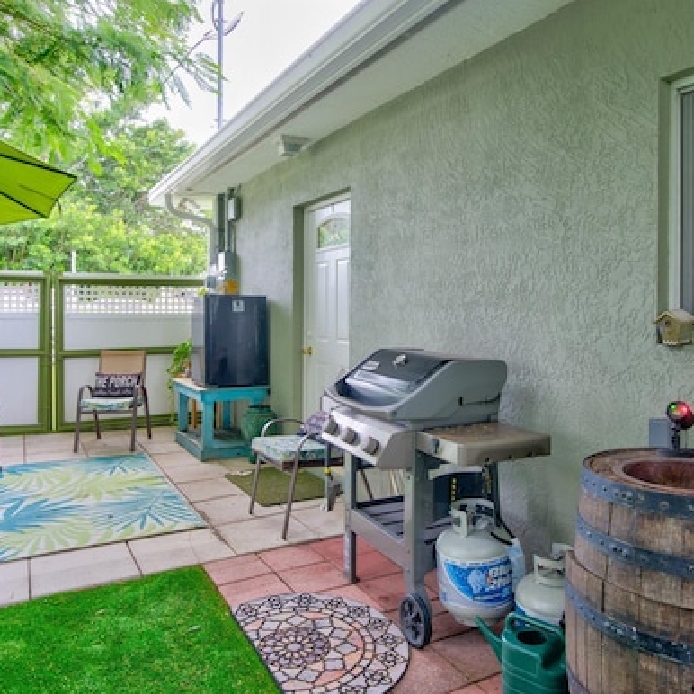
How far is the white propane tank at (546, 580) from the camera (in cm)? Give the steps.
Edges: (557, 543), (548, 625)
Real size: about 29.9 cm
Size in pixels = sqrt((557 - 548)^2 + (625 - 543)^2) = 82 px
Focal length: about 610 px
Depth = focal length * real size / size in pixels = 610 * 29.9 / 82 = 222.4 cm
